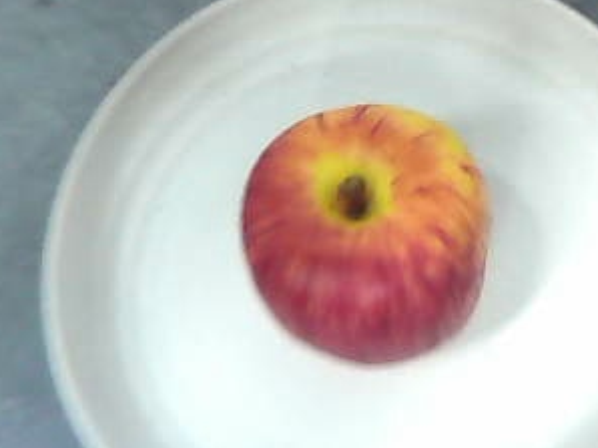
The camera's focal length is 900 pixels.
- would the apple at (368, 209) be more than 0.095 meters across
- Nope.
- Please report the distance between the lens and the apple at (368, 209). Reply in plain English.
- The camera sees the apple at (368, 209) at a depth of 9.0 inches.
